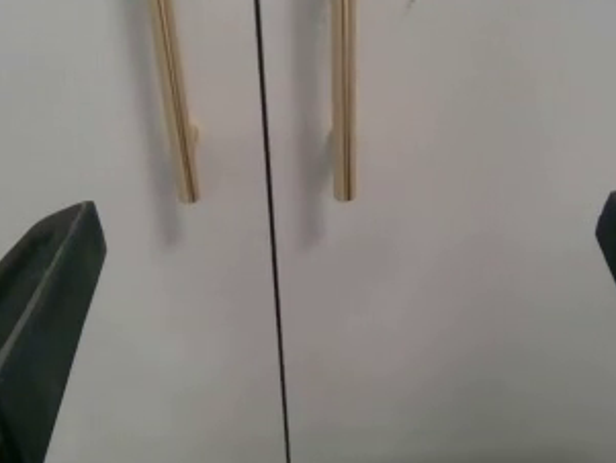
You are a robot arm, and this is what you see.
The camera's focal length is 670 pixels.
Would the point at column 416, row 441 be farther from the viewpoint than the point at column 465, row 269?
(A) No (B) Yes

B

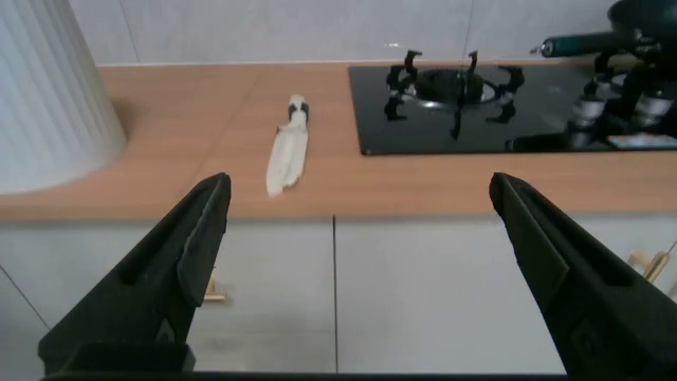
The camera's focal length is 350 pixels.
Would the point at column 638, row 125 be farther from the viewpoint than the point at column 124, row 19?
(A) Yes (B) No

B

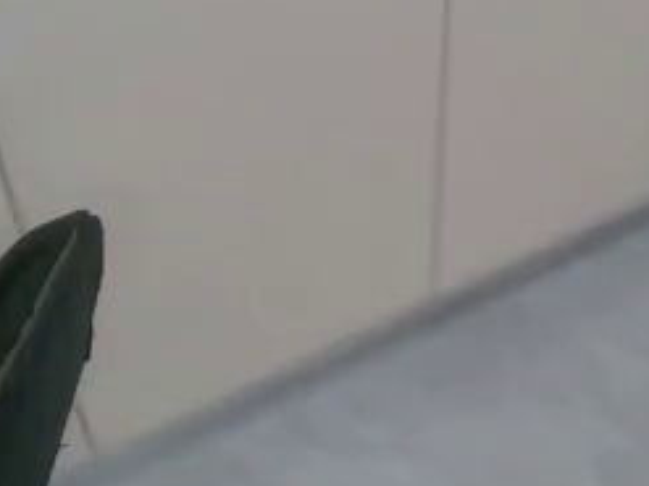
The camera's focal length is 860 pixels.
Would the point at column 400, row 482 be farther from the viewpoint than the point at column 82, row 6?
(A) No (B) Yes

B

